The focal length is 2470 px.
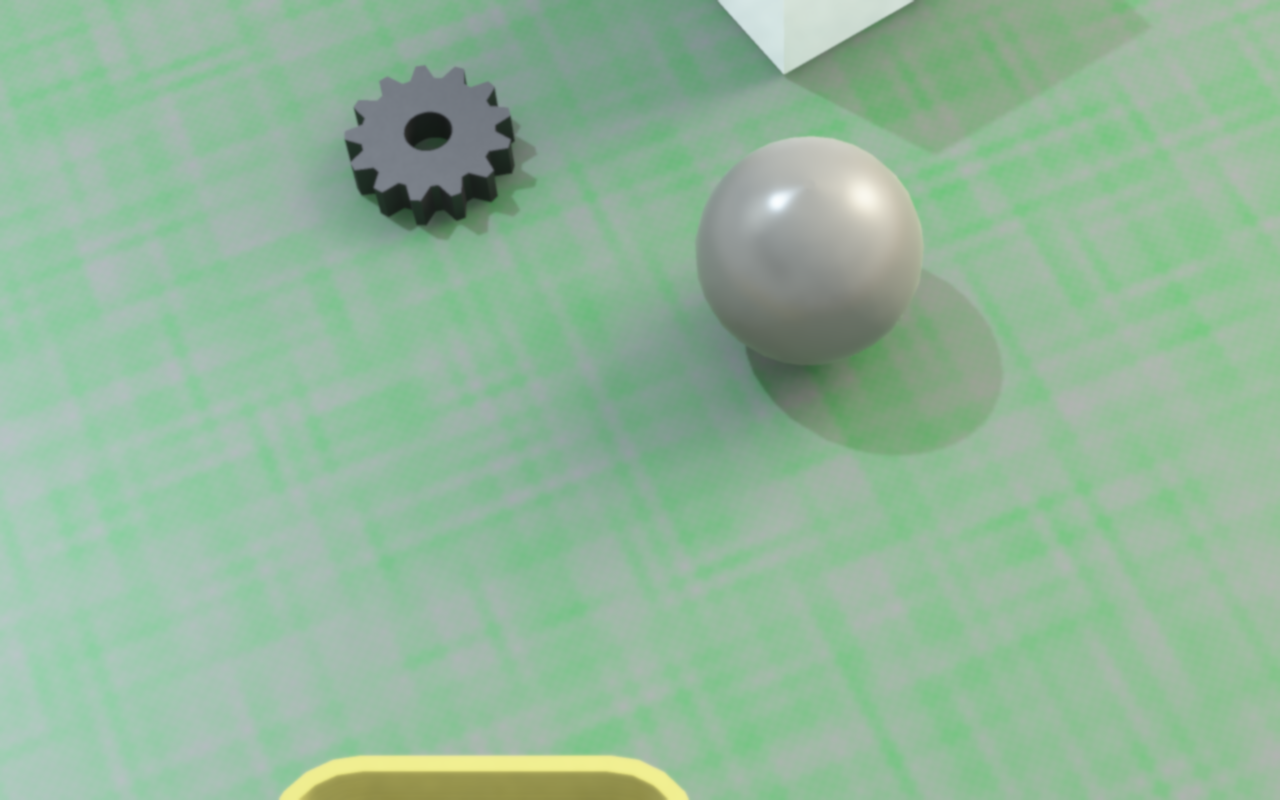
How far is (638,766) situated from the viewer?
1.336ft

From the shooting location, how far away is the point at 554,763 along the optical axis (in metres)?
0.408

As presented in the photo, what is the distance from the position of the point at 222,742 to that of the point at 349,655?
0.027 meters

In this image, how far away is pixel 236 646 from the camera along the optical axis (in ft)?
1.484

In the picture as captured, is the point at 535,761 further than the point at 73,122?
No

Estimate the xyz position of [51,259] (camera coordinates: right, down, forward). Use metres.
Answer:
(-0.119, -0.028, 0.499)

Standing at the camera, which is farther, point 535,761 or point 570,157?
point 570,157

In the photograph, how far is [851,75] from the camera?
0.512m

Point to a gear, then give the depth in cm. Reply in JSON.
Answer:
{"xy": [441, 168], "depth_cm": 49.4}

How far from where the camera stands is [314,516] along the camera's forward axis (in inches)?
18.32

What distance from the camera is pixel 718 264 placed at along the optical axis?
452mm

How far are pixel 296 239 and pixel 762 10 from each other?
106mm

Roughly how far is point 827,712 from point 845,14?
152 millimetres

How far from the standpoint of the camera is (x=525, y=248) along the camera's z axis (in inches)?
19.44

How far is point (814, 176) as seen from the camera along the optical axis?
1.465ft

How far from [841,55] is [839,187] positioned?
0.077m

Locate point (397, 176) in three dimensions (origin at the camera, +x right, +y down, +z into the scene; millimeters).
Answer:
(-49, -45, 494)

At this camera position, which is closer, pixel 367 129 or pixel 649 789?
pixel 649 789
